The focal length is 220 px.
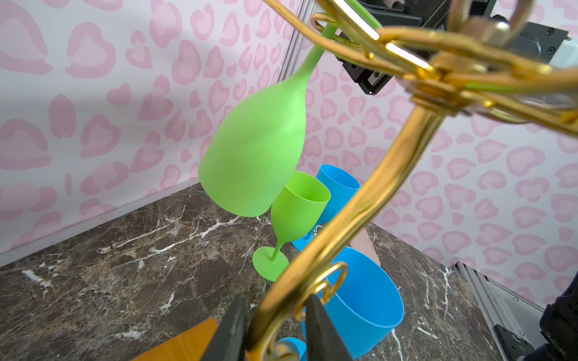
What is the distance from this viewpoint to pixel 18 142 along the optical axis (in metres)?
0.243

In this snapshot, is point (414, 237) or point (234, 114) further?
point (414, 237)

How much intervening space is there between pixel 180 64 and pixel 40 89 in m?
0.203

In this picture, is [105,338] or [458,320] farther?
[458,320]

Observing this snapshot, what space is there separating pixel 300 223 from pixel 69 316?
29.0cm

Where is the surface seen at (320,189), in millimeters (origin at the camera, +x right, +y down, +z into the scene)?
(51, 13, 376)

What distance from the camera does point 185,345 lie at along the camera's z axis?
0.246 m

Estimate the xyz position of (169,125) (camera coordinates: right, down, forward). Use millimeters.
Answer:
(-238, -102, 433)

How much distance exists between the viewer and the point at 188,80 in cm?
42.5

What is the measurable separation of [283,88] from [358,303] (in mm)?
231

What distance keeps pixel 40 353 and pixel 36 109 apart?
24.7 cm

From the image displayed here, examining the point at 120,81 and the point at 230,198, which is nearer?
the point at 230,198

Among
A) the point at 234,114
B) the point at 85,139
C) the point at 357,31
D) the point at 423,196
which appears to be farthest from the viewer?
the point at 423,196

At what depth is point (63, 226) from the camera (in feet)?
1.079

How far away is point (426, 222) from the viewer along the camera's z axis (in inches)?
29.06

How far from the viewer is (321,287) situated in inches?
3.67

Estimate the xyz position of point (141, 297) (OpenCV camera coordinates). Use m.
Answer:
(-0.193, 0.143, 0.284)

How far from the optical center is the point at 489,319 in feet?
1.778

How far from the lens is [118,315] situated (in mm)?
258

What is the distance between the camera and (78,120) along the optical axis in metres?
0.290

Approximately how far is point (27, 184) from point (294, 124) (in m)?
0.353

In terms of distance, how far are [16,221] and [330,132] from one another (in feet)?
2.403

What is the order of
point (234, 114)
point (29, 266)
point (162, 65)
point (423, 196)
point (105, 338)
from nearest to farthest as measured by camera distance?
point (234, 114), point (105, 338), point (29, 266), point (162, 65), point (423, 196)
